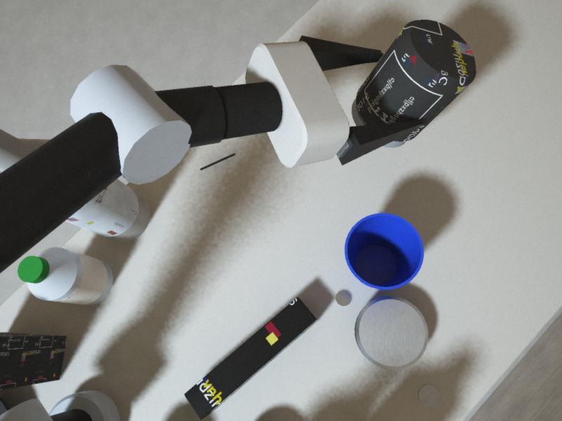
Measured from the camera, the bottle located at x=66, y=276 is 52.8 centimeters away.
Measured from the camera, the can located at x=391, y=332 is 52.8 centimeters away.
Measured from the camera, the coin located at x=343, y=297 is 57.8 centimeters away.
Measured from the camera, the box located at x=250, y=358 is 53.1 centimeters away.
Measured from the camera, the point at x=8, y=356 is 50.2 centimeters away.
Measured from the camera, the point at x=538, y=283 is 55.6 centimeters away.
The point at x=295, y=122 appears at a camera distance of 38.8 centimeters.
